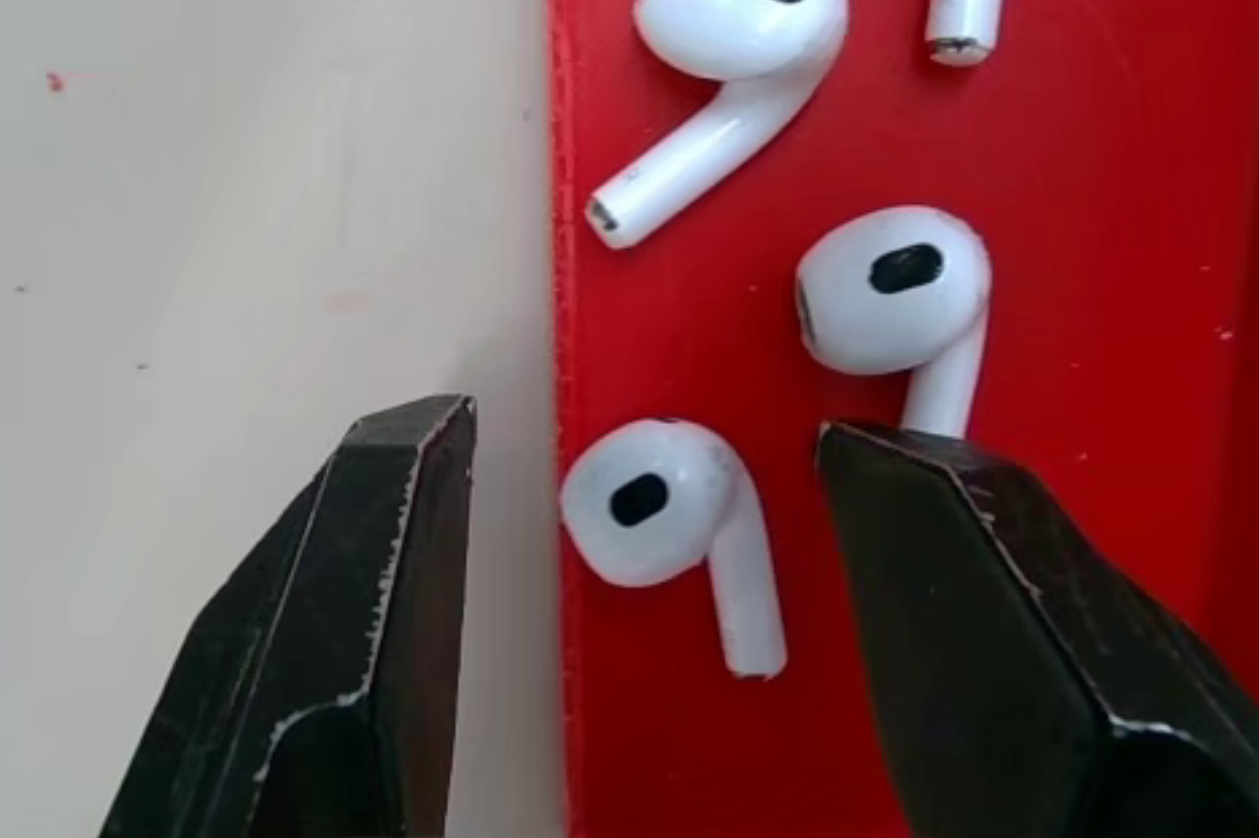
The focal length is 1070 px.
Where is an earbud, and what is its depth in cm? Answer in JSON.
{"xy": [659, 499], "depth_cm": 9.9}
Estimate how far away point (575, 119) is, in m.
0.103
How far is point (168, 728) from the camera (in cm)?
6.1
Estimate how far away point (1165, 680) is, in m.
0.063
